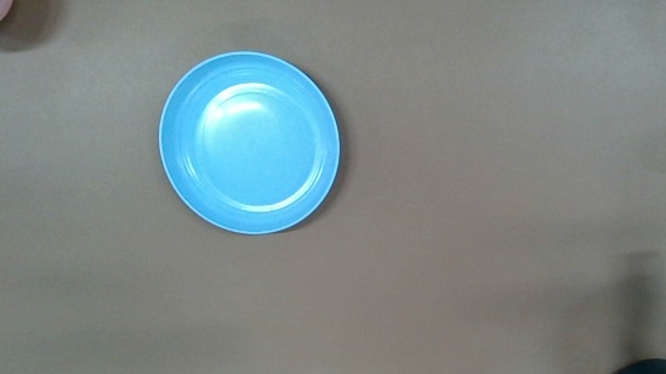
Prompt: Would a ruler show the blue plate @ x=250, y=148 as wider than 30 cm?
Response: No

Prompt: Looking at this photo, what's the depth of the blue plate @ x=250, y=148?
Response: Roughly 54.0 cm

